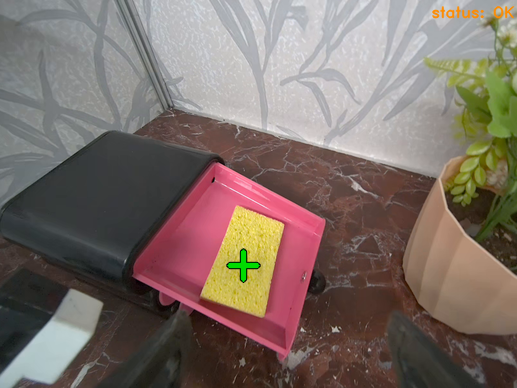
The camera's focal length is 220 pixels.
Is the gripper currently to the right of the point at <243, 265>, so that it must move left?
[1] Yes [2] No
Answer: [1] Yes
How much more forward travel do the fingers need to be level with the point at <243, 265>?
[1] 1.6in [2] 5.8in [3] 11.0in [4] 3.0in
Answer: [2] 5.8in
